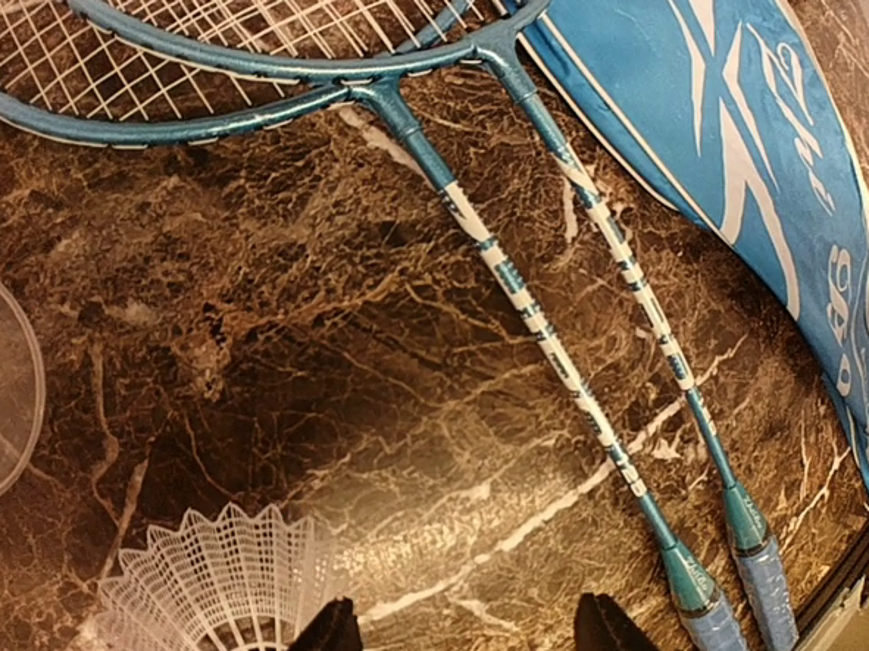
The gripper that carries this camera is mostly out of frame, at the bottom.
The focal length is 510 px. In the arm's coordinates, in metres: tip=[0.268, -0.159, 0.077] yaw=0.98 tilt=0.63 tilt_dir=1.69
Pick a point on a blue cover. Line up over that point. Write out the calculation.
Blue cover: at (703, 94)
Where the gripper would land: (366, 526)
Offset right in the image ≈ 0.158 m
Offset up in the image ≈ 0.174 m
Image right, in the arm's axes = (cos(yaw), sin(yaw)) = (cos(0.98), sin(0.98)) = (0.557, 0.830)
Image up, in the arm's axes = (-sin(yaw), cos(yaw)) = (-0.830, 0.557)
Move = offset right × image right + offset up × image up = 0.158 × (0.557, 0.830) + 0.174 × (-0.830, 0.557) = (-0.056, 0.228) m
New position = tip + move = (0.268, -0.159) + (-0.056, 0.228) = (0.212, 0.069) m
Length of the move = √((-0.056)² + 0.228²) = 0.235 m
Lined up to begin with (within 0.02 m)? 0.235 ≥ 0.02, so no
